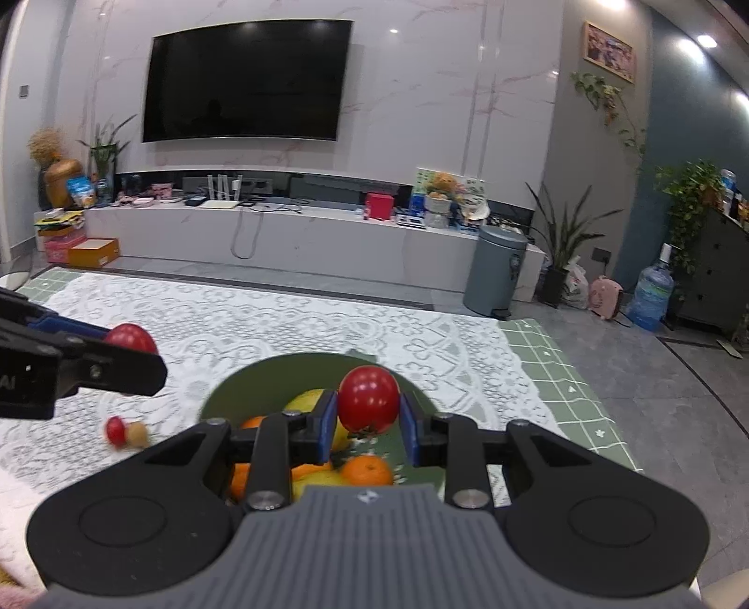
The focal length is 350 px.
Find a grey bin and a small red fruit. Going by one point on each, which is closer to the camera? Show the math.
Grey bin: at (500, 250), depth ≈ 150.6 cm
Small red fruit: at (368, 392), depth ≈ 13.8 cm
Comparison: 13.8 < 150.6
Closer to the camera: small red fruit
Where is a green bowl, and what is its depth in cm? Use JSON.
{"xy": [258, 389], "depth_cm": 31.1}
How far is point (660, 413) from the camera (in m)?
1.048
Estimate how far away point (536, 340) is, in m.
0.595
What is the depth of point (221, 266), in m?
1.775
